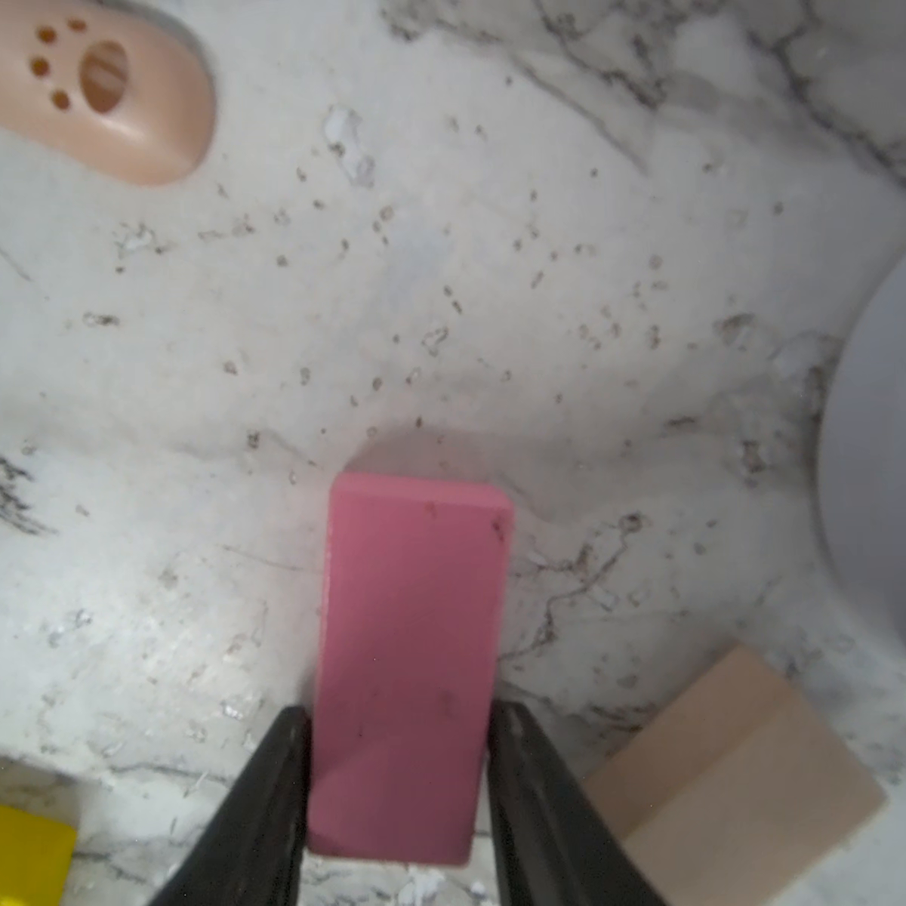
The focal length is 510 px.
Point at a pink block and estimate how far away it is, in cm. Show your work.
Location: (419, 539)
Opposite edges: (319, 662), (493, 677)
Size in pixels = sqrt((493 - 319)^2 + (677 - 662)^2) = 175 px
Real size ≈ 2.8 cm
Distance from the camera = focal length * real size / size in pixels = 510 * 2.8 / 175 = 8.2 cm
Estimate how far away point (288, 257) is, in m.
0.086
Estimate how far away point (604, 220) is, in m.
0.086
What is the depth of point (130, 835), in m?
0.102
